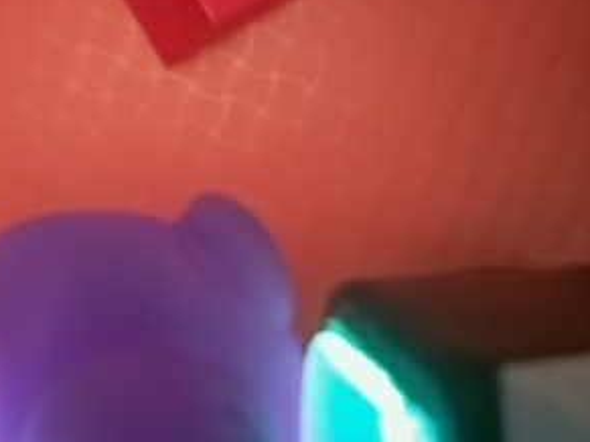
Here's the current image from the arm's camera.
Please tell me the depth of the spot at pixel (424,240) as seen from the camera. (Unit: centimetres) 15.9
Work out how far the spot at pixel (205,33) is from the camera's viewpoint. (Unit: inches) 4.8
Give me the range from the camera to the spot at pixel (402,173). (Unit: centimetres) 15.6
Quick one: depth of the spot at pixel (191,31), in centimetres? 12.6
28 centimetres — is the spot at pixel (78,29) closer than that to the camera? Yes
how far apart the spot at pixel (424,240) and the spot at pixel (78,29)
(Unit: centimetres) 9.0
